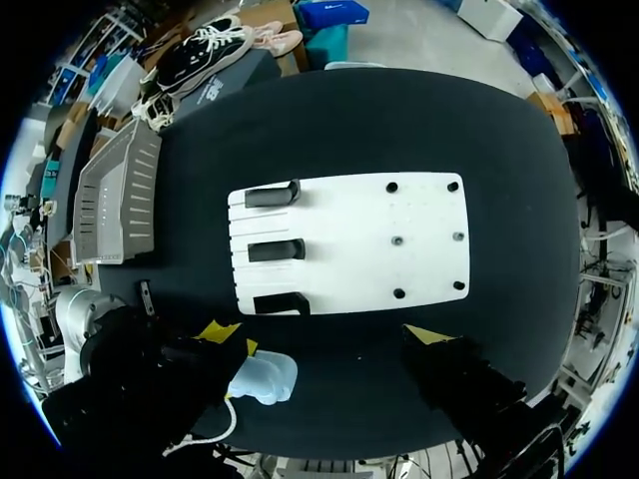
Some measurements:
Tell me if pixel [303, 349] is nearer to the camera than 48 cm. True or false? True
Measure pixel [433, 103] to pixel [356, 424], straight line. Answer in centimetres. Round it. 51 cm
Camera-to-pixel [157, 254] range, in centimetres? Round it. 28 cm
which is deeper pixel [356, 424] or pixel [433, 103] Pixel [356, 424]
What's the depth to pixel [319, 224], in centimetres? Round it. 24 cm
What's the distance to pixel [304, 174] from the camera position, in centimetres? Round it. 24 cm
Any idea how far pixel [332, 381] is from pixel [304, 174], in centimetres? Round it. 28 cm
